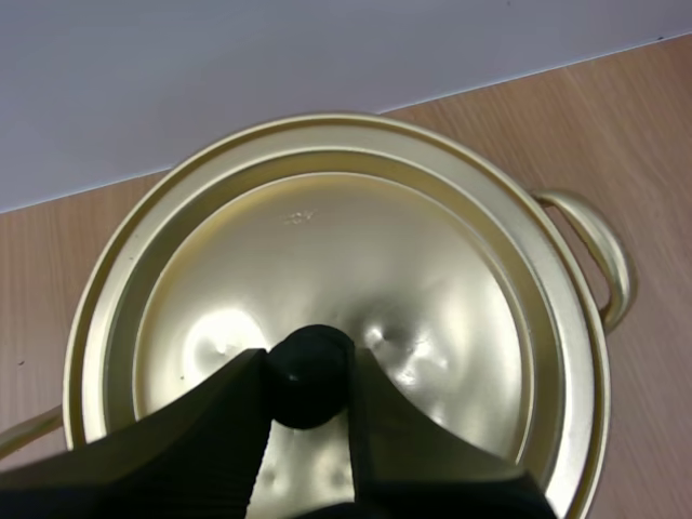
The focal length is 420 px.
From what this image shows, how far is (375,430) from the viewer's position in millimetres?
70

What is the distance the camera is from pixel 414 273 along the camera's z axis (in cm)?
14.1

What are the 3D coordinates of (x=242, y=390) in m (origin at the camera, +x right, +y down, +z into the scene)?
(-0.027, 0.032, 0.102)

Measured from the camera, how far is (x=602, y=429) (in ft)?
0.377

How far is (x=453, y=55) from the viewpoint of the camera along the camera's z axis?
0.208 meters

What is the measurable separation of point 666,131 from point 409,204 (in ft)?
0.595

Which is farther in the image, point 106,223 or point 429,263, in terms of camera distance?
point 106,223

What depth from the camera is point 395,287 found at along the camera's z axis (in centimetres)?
14.2

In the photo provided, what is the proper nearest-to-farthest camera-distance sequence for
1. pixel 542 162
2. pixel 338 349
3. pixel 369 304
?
pixel 338 349, pixel 369 304, pixel 542 162

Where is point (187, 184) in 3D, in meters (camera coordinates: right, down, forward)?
(-0.058, -0.026, 0.147)

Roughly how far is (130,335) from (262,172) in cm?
7.3

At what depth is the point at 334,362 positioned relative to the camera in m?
0.117

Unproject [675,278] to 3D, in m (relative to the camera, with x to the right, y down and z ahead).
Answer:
(0.162, 0.010, 0.210)

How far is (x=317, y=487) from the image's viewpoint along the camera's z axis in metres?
0.126

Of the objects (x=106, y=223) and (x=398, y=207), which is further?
(x=106, y=223)

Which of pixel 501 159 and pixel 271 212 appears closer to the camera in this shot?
pixel 271 212

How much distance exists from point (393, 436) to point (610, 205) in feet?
0.680

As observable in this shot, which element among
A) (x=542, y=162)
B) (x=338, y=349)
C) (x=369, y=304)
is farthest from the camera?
(x=542, y=162)

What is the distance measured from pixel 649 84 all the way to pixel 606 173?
61mm

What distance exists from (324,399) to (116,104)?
157mm

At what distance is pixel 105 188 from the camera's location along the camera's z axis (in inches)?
9.46

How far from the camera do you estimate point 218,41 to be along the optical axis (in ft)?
0.536
